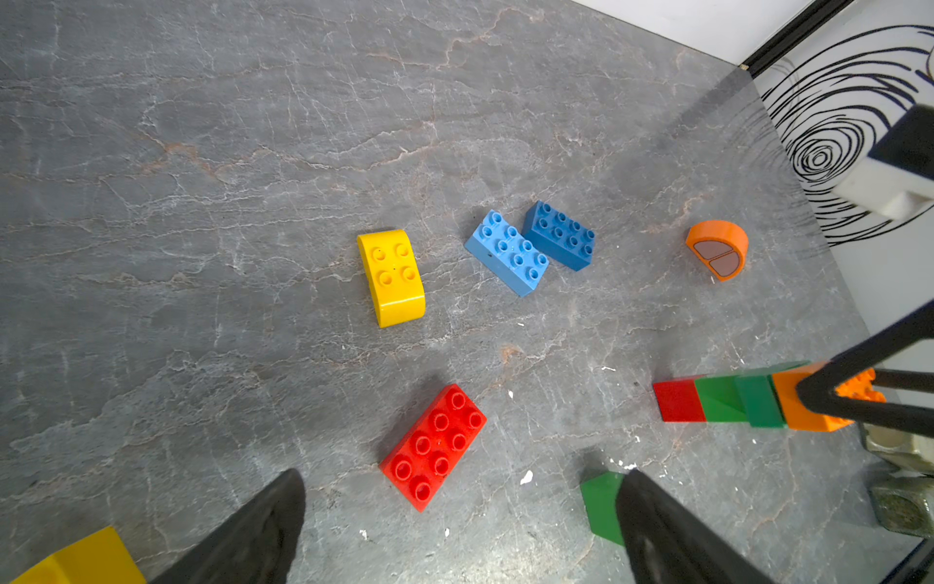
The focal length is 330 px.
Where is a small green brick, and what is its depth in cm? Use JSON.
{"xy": [601, 489], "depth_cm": 22.9}
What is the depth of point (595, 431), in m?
0.263
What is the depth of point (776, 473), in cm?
32.9
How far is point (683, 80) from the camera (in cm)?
50.1
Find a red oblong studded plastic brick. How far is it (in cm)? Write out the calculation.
Position in the image: (423, 459)
Opposite edges: (412, 427), (457, 464)
Apparent size = sqrt((457 - 412)^2 + (464 - 427)^2) = 58 px
Physical size ≈ 3.4 cm
Distance from the camera = focal length * physical size / apparent size = 330 * 3.4 / 58 = 19.3 cm
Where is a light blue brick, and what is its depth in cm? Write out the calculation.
Position in the image: (501, 248)
Opposite edges: (478, 227), (539, 281)
Apparent size = sqrt((539 - 478)^2 + (281 - 227)^2) = 81 px
Physical size ≈ 6.3 cm
Distance from the camera = focal length * physical size / apparent size = 330 * 6.3 / 81 = 25.7 cm
